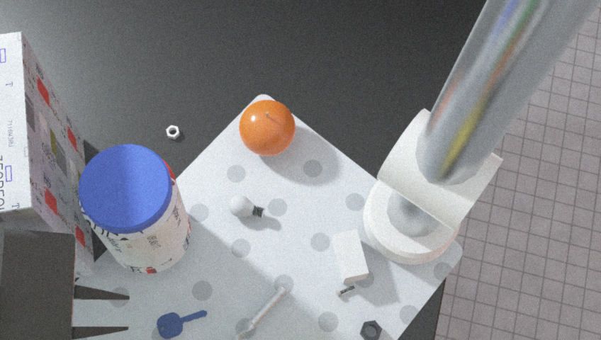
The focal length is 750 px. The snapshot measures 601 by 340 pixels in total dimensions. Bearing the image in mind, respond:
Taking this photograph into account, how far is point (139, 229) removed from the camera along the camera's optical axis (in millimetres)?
638

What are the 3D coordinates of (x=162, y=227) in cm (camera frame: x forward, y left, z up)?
(65.7, 12.1, -5.0)

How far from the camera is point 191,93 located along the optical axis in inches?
33.42

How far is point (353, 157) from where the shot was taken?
2.717 ft

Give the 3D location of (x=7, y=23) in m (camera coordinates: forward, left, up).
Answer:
(0.872, 0.342, 0.171)

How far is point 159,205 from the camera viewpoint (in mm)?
638

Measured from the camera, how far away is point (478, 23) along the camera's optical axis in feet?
1.57

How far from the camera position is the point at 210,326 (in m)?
0.75

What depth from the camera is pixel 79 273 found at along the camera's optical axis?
0.75 metres

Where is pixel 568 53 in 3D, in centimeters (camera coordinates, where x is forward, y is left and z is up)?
(198.5, -71.2, 31.0)

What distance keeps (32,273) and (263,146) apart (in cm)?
29.4

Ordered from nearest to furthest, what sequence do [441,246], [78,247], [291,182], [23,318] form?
[23,318], [78,247], [441,246], [291,182]

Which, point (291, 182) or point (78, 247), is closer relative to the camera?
point (78, 247)

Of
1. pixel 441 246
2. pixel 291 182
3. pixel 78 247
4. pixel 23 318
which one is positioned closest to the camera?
pixel 23 318

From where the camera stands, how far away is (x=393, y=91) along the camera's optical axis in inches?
33.86

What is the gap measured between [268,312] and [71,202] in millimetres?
221

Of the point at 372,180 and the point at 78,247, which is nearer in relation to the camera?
the point at 78,247

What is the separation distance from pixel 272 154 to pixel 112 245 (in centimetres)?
20.5

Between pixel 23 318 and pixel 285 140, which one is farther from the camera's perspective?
pixel 285 140

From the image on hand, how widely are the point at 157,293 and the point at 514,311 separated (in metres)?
1.18

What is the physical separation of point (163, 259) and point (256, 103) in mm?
192

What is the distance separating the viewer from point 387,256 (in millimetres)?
778

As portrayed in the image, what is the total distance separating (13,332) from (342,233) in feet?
1.12
